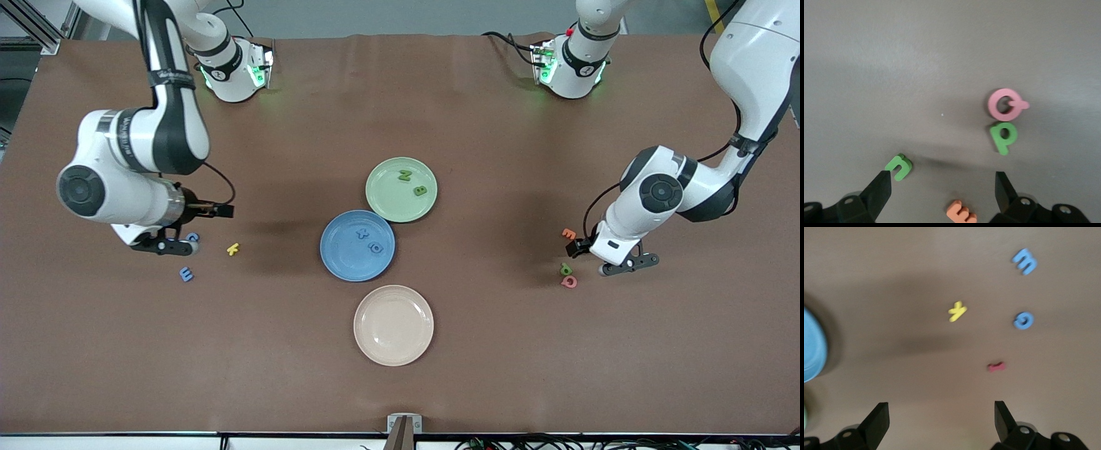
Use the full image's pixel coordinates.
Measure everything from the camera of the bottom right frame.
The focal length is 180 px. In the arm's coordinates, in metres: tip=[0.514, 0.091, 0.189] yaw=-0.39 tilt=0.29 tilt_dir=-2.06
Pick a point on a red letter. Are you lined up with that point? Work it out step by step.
Red letter: at (995, 366)
Going straight down, the gripper lands at: (949, 330)
Offset right in the picture ≈ 0.092 m
Offset up in the picture ≈ -0.080 m
Picture right, in the arm's axes = (cos(yaw), sin(yaw)) = (cos(-0.39), sin(-0.39)) = (0.925, -0.380)
Picture up, in the arm's axes = (-sin(yaw), cos(yaw)) = (0.380, 0.925)
Move = offset right × picture right + offset up × picture up = 0.092 × (0.925, -0.380) + (-0.080) × (0.380, 0.925) = (0.055, -0.109) m
New position = tip + move = (0.514, 0.091) + (0.055, -0.109) = (0.569, -0.018) m
Distance to move = √(0.055² + (-0.109)²) = 0.122 m
Lined up (within 0.02 m)? 0.122 ≥ 0.02, so no
